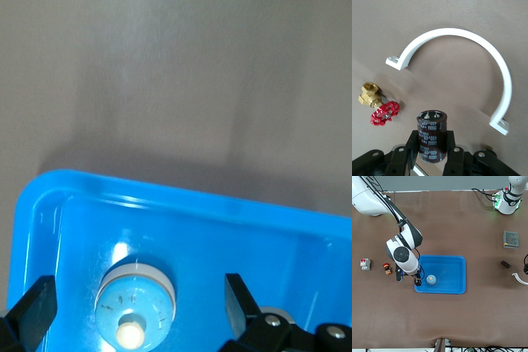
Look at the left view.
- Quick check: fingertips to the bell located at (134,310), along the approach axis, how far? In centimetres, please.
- 3.3 centimetres
